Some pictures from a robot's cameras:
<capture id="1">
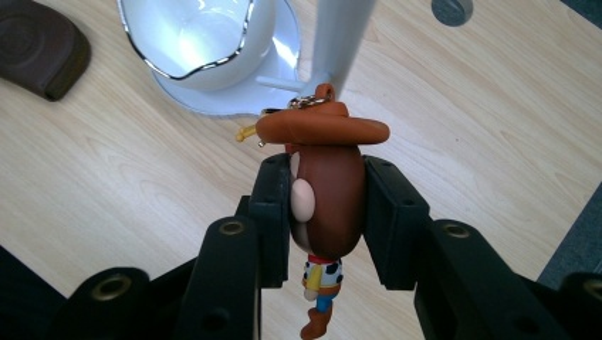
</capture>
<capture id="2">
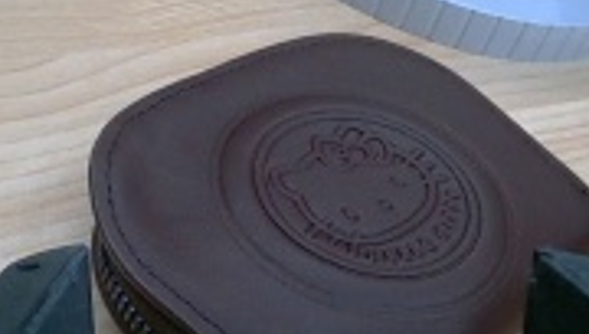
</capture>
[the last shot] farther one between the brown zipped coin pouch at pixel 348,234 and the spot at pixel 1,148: The spot at pixel 1,148
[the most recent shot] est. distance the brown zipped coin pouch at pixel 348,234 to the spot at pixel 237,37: 107 millimeters
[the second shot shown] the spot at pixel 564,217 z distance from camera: 162 millimeters
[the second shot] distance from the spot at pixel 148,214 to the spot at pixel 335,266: 36 millimeters
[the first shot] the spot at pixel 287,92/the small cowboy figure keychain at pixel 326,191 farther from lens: The spot at pixel 287,92
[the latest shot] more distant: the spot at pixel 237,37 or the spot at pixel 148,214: The spot at pixel 237,37
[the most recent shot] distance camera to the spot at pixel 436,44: 261 millimeters
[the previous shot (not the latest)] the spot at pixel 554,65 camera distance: 353 millimeters
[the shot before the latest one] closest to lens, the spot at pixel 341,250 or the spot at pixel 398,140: The spot at pixel 341,250
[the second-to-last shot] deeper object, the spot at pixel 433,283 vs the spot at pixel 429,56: The spot at pixel 429,56
